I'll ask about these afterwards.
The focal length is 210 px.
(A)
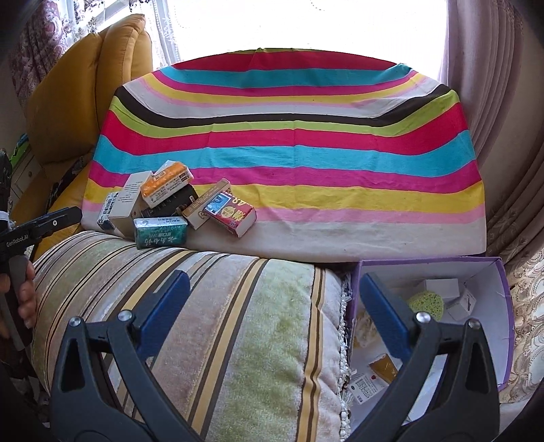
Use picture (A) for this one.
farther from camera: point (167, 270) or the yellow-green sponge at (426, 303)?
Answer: the yellow-green sponge at (426, 303)
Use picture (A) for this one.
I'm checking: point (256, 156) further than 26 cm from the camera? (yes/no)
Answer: yes
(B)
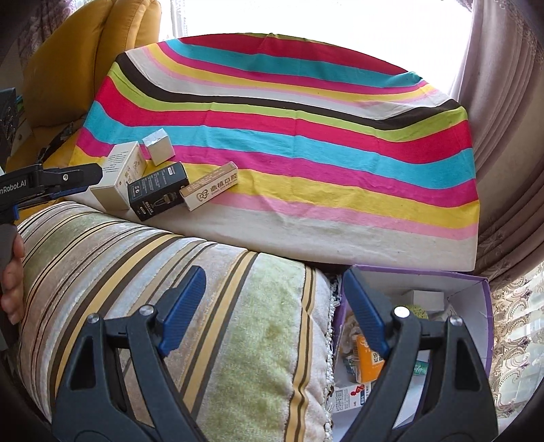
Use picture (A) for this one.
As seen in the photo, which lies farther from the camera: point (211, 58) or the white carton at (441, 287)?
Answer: point (211, 58)
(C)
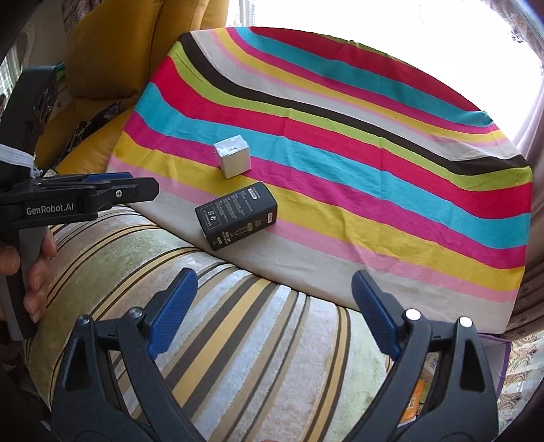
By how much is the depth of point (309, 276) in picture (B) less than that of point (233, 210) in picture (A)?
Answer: 5.0 cm
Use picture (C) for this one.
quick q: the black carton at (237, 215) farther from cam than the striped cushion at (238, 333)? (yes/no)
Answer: yes
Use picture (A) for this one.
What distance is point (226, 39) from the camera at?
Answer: 51.8 cm
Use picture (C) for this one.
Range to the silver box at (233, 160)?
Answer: 25.8 cm
